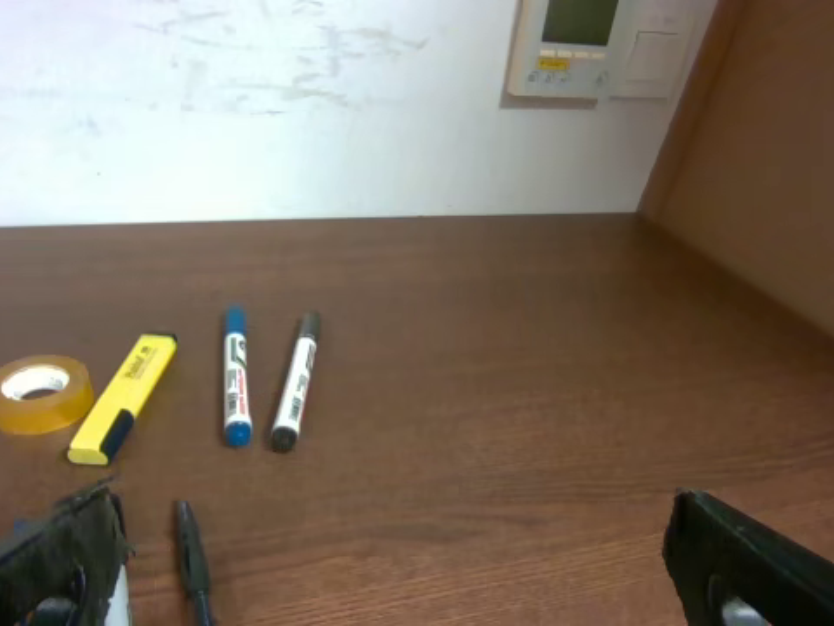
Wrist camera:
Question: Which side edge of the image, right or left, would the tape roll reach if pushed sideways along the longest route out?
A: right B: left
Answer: A

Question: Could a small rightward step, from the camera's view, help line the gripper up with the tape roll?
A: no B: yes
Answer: A

